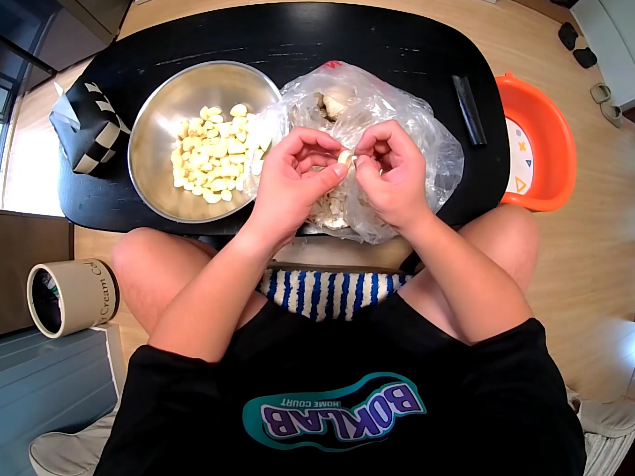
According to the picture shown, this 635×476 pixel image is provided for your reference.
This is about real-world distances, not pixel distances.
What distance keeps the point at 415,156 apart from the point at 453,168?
15.8 centimetres

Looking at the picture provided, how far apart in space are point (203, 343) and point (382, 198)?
254 mm

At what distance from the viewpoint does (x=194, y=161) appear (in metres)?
0.423

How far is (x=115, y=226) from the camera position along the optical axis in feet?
1.458

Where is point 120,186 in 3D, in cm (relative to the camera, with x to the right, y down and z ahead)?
(-37.0, -9.7, 44.5)

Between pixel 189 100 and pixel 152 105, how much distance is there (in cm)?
6.7

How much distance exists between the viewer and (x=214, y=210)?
0.436 meters

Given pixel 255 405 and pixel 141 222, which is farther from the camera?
pixel 141 222

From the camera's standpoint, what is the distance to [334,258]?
865 millimetres

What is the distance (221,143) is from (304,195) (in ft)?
0.751

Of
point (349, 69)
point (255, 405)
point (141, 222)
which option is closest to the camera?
point (255, 405)

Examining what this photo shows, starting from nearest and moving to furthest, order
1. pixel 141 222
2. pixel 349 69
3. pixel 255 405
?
pixel 255 405 < pixel 349 69 < pixel 141 222

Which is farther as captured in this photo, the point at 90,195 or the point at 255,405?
the point at 90,195

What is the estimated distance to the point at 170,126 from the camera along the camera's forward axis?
0.403 m

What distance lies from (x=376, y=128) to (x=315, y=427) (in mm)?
290

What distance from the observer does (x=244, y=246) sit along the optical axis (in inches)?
11.34

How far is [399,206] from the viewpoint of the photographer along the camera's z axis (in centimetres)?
27.7

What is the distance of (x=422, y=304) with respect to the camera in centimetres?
42.5

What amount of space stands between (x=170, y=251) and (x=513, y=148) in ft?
2.858

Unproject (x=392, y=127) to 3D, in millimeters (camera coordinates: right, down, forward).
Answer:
(70, -102, 247)

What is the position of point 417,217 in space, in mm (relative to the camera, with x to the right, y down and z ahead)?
(104, -21, 287)

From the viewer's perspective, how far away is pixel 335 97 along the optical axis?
0.395 metres
